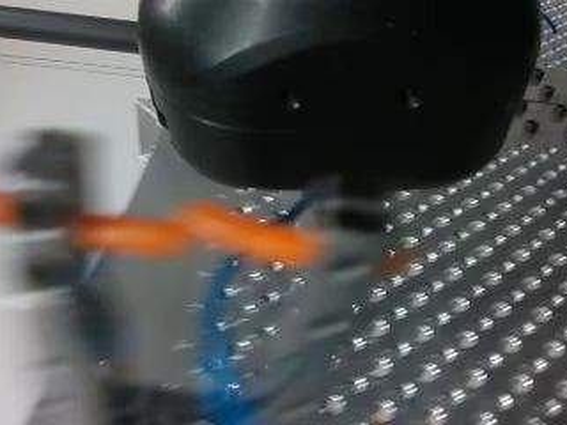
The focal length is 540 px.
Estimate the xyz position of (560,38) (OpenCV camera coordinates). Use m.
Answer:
(0.271, -0.170, 0.534)

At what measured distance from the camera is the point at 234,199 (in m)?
0.30

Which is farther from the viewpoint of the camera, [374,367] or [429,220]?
[429,220]

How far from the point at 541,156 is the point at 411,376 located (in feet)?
0.71

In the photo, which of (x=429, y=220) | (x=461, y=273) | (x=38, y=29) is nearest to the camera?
(x=461, y=273)

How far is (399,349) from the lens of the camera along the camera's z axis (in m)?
0.23

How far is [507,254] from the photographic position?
28.9cm

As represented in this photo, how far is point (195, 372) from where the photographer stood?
216 mm

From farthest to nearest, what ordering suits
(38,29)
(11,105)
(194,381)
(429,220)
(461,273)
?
(11,105) > (38,29) > (429,220) > (461,273) > (194,381)

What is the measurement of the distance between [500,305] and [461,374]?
1.96 inches

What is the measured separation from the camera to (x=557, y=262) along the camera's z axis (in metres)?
0.29

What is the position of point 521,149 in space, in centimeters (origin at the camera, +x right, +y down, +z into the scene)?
(16.3, -4.3, 37.1)

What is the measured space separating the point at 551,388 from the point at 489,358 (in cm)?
2.7

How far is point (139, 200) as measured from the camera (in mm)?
293

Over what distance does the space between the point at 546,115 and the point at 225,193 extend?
0.26m

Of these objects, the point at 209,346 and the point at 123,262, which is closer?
the point at 209,346

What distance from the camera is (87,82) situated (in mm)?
1706

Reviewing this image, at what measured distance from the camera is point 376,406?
21.2 cm

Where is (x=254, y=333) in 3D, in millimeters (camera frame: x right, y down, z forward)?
(-13, 53, 233)

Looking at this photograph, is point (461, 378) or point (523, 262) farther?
point (523, 262)

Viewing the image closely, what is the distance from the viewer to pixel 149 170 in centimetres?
31.4

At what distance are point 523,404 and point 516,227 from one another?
0.12 meters

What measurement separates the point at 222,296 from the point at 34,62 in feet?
5.80
